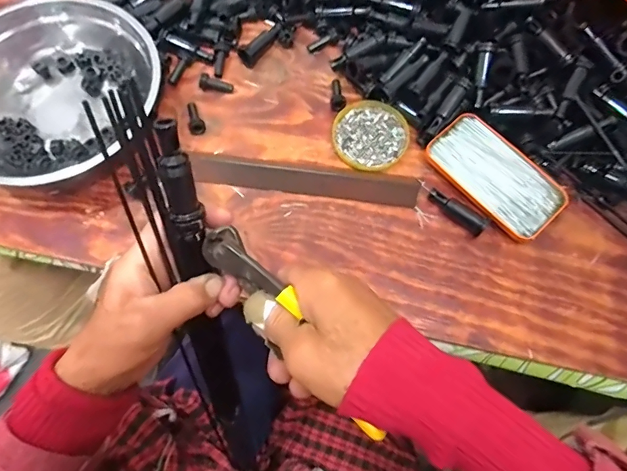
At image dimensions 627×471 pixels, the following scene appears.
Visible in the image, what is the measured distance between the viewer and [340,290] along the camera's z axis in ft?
0.79

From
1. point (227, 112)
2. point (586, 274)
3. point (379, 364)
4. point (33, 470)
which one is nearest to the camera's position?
point (379, 364)

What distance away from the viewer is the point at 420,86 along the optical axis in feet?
1.54

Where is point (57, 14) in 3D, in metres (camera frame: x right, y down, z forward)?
(-0.282, -0.243, 0.475)

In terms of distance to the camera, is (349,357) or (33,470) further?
(33,470)

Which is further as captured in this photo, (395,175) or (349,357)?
(395,175)

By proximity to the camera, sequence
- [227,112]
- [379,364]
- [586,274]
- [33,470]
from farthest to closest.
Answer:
[227,112]
[586,274]
[33,470]
[379,364]

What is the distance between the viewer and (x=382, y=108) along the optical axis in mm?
490

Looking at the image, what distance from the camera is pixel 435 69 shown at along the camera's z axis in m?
0.48

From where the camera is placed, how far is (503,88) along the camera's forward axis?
467 millimetres

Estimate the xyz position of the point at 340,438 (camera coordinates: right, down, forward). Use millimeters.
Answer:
(31, 235, 498)

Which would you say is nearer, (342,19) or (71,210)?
(71,210)

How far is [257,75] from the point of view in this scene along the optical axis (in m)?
0.51

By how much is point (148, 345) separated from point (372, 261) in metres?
0.24

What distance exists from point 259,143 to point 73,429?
0.32 m

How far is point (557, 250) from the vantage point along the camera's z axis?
0.44 meters

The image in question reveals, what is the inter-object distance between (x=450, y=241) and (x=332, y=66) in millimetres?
243

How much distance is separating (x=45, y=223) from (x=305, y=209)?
267 mm

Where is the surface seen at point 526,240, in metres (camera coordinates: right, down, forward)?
(0.219, 0.005, 0.441)

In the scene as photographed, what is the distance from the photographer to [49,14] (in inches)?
18.61

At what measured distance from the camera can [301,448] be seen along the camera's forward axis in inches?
20.18

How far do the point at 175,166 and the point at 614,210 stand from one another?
455mm

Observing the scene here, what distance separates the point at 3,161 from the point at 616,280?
65.1 centimetres
